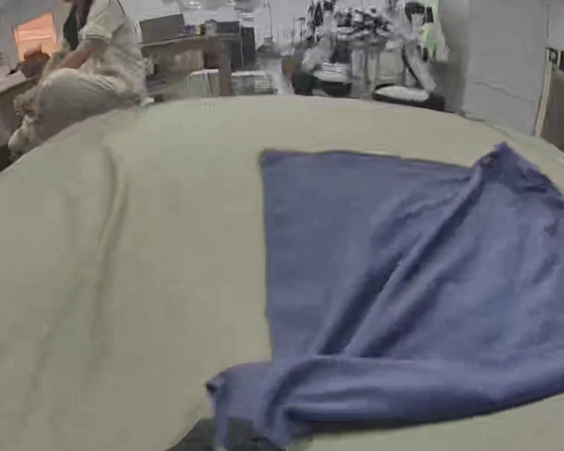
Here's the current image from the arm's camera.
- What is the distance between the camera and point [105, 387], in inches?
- It's about 6.1 inches away.
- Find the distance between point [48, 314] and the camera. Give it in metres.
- Depth: 0.203 metres.
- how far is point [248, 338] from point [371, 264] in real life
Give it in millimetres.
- Somewhere around 123 millimetres.
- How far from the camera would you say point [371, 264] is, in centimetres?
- Maybe 26.1 centimetres.
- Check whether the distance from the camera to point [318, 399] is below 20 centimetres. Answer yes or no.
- yes
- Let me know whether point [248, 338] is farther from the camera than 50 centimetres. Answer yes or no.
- no
